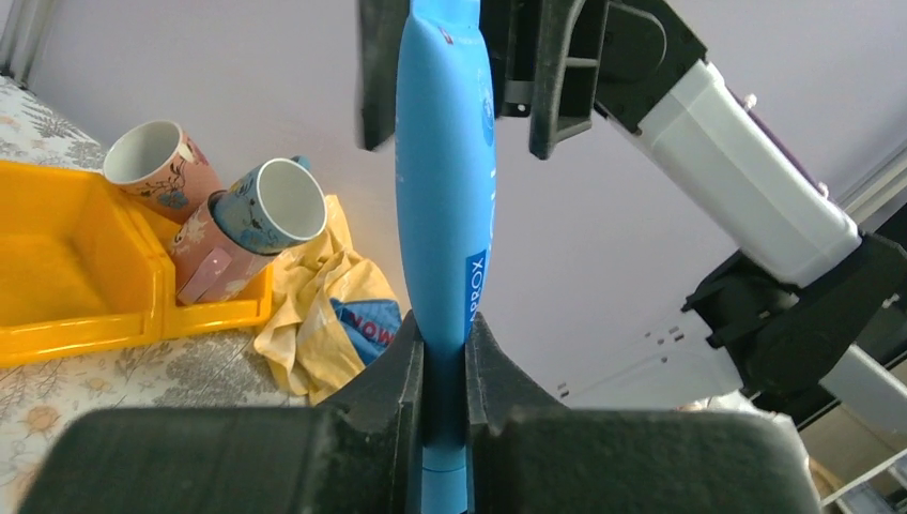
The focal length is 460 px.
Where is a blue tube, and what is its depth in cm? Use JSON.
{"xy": [445, 106], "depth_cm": 9.0}
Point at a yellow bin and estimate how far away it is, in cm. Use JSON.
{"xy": [86, 267], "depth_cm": 44.9}
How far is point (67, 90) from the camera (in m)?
0.66
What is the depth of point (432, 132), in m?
0.09
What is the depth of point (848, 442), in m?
3.23
